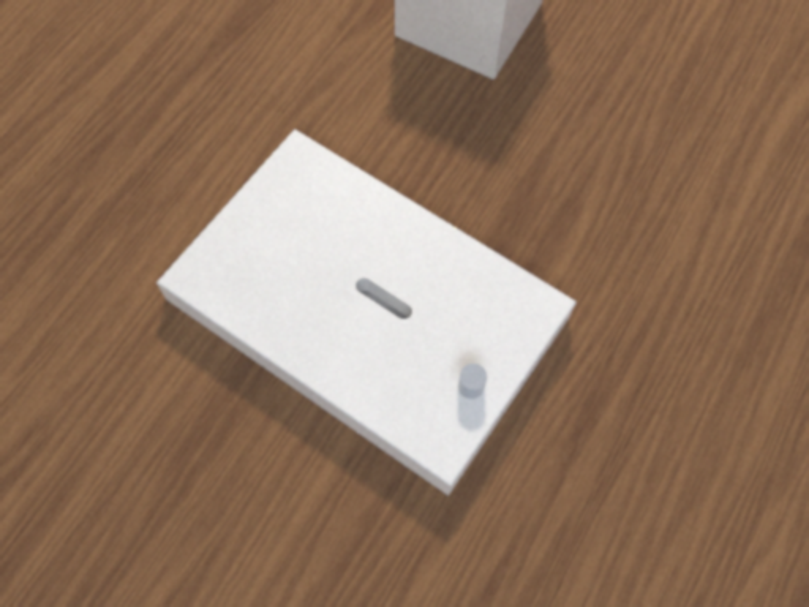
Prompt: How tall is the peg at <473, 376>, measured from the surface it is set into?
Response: Roughly 1 centimetre

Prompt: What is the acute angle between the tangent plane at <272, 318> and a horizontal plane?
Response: Roughly 0 deg

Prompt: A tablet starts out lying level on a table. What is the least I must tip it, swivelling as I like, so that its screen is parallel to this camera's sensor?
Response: Roughly 24 deg

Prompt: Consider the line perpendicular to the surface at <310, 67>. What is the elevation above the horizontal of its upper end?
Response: Roughly 90 deg

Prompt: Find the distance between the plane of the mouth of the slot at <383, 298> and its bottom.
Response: Roughly 1 centimetre

